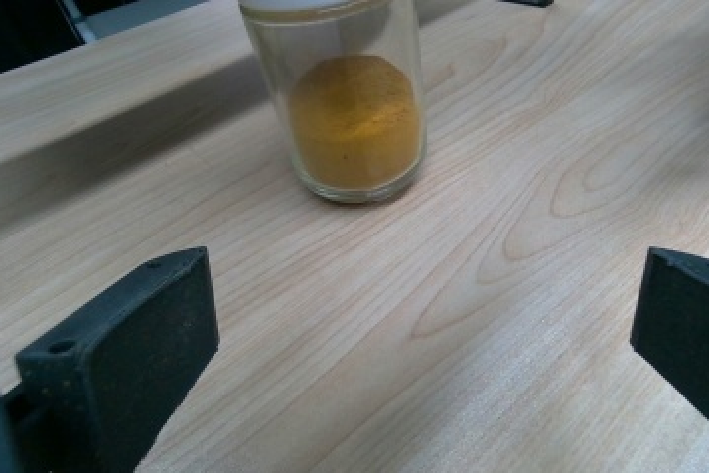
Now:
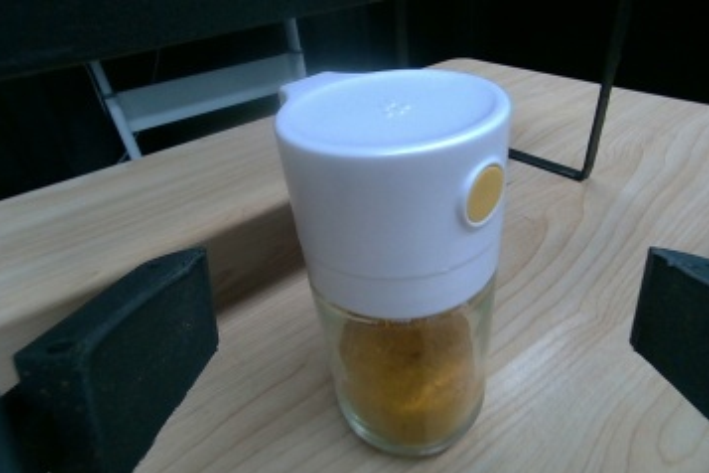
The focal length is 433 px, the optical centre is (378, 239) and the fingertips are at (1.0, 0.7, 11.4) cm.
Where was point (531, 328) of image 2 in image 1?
[480, 117]
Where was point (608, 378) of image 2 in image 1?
[547, 142]
